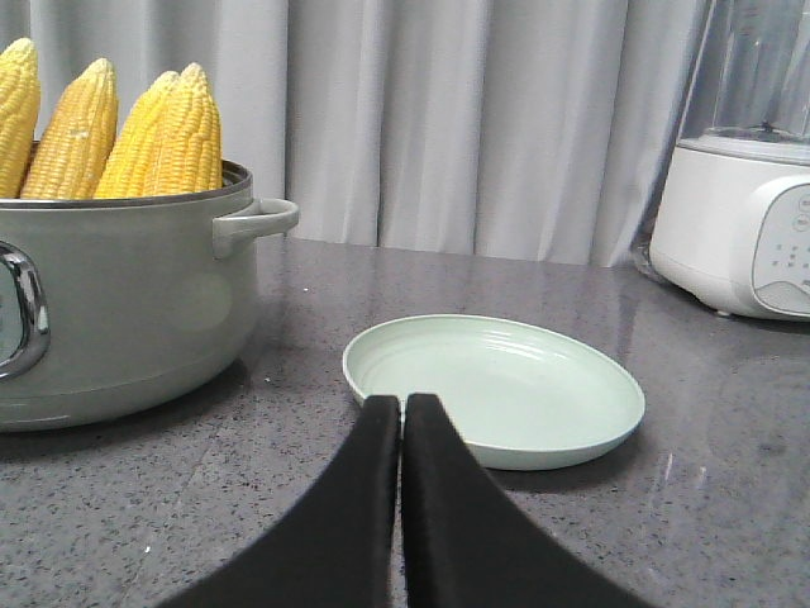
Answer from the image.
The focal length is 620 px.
Does dragging the pot at pixel [130, 294] leftward take it away from the middle of the image?
Yes
If the corn slid straight toward the gripper, which way would it move across this image, right or left?
Right
Where would you grab the corn, its right or left side, to pull it out toward the nearest side edge of the image?
Left
